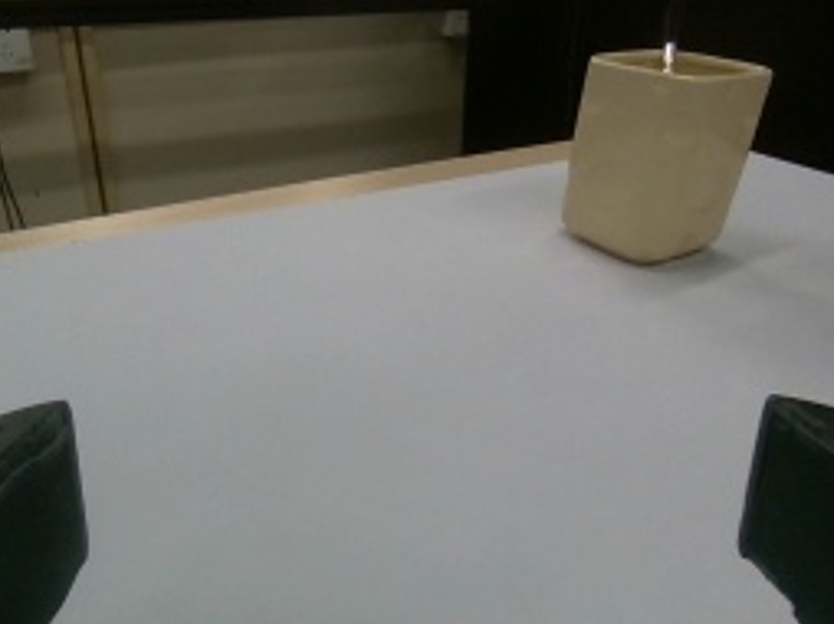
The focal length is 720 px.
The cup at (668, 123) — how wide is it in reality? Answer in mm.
Maybe 96 mm.

